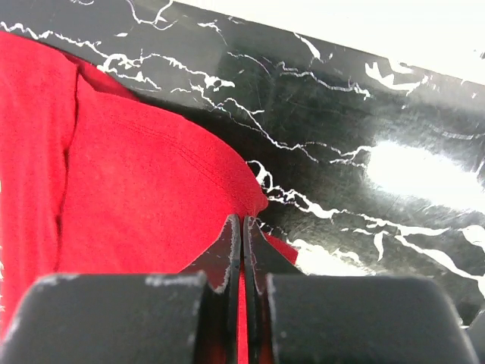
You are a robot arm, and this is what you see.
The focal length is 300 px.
Taken left-right from the claw, the red cloth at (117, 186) is located 5 inches left.
In the gripper's forward direction, the gap from the tips to the red cloth measures 4 inches.
